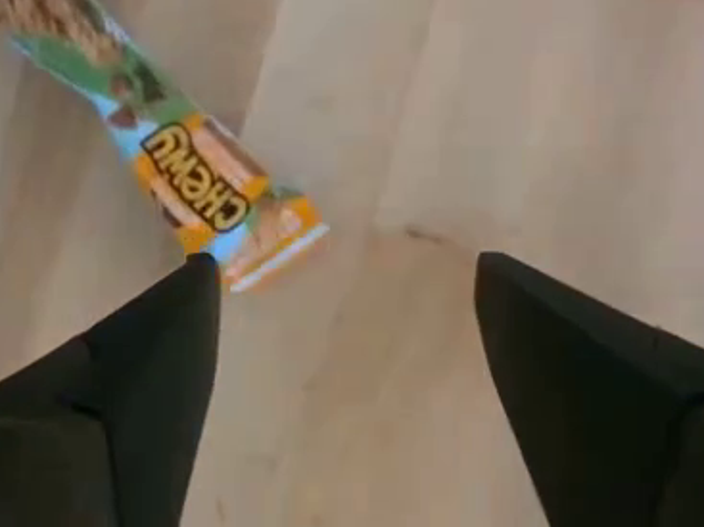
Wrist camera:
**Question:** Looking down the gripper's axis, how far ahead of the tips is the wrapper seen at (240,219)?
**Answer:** 0.066 m

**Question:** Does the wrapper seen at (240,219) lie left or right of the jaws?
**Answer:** left

